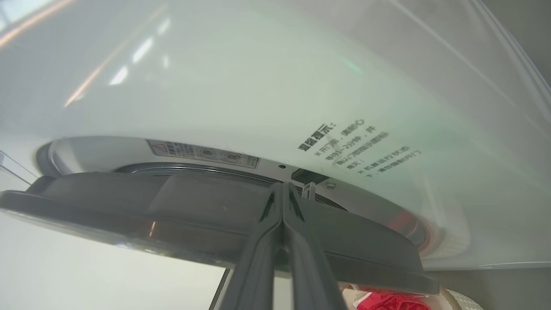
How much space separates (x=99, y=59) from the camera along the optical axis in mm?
71

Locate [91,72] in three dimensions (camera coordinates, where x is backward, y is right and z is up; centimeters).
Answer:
(-7.6, -6.8, 3.0)

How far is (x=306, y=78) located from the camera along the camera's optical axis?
2.60 inches

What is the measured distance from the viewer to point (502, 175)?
0.314 feet

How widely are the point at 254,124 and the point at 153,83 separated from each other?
1.56 inches

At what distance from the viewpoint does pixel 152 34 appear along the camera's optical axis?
0.061 meters

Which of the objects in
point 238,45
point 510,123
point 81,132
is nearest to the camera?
point 238,45

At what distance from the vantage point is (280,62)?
63mm

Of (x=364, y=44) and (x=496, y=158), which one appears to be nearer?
(x=364, y=44)

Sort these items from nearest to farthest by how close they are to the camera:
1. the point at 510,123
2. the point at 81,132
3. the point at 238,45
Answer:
1. the point at 238,45
2. the point at 510,123
3. the point at 81,132

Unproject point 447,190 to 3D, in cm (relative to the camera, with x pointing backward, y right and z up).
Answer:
(-11.0, 9.2, -2.0)

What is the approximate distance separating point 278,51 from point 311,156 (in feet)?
0.171

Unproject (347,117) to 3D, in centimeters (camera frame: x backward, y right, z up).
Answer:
(-7.7, 2.6, 1.3)

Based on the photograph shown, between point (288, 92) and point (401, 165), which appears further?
point (401, 165)

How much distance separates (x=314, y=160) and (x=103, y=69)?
0.092 m

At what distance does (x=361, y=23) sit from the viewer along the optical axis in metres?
0.063

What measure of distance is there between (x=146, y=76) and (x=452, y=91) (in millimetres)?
110

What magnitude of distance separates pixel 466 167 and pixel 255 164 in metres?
0.116

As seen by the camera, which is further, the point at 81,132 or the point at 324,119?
the point at 81,132

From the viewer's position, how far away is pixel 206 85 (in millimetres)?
73

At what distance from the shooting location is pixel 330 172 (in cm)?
11.0

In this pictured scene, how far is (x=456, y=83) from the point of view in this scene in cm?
7.6
